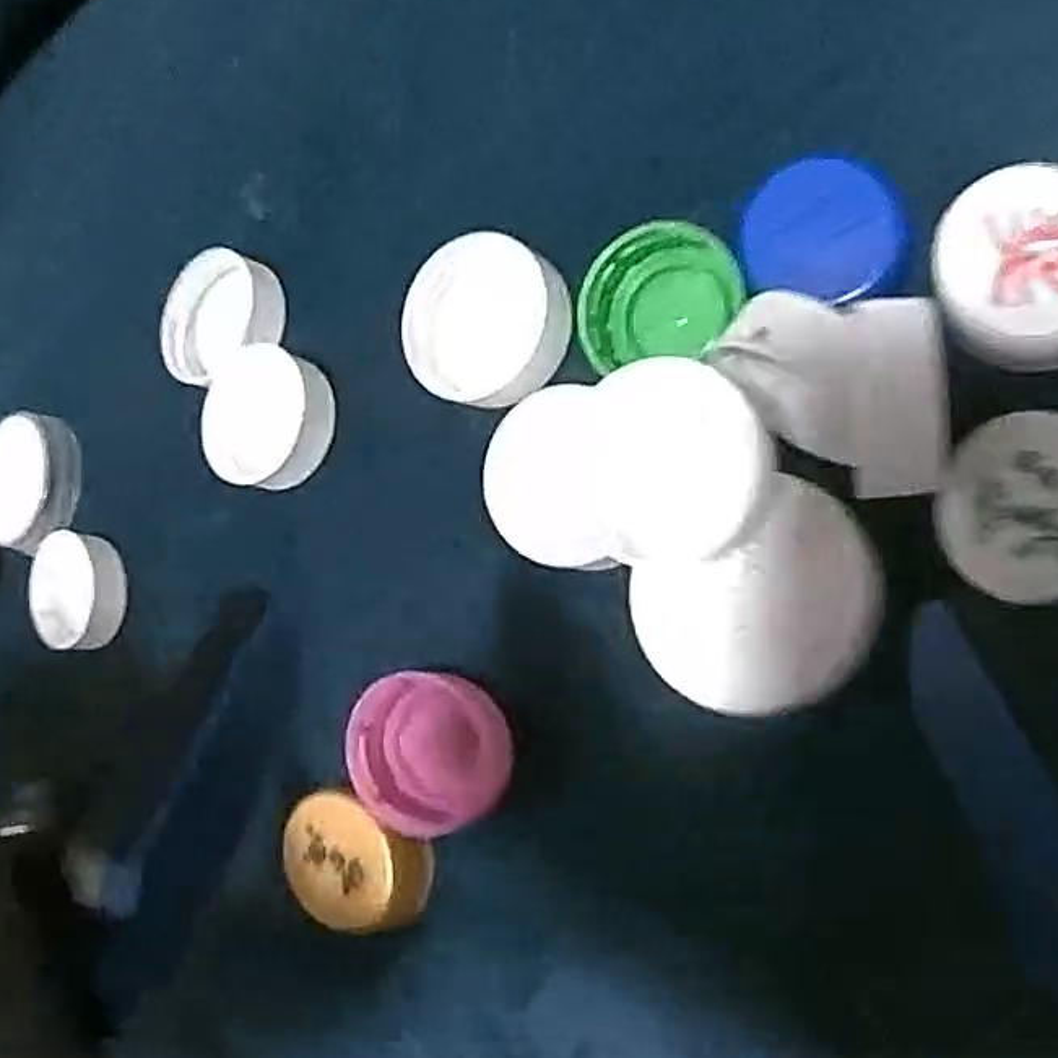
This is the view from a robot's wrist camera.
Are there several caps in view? Yes, there are several.
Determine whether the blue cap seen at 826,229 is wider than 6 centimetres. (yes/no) no
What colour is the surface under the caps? The surface is dark blue.
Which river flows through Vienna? The Danube flows through Vienna.
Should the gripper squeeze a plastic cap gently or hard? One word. Gently
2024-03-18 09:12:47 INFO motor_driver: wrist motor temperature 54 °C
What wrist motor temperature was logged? The logged wrist motor temperature was 54 °C.
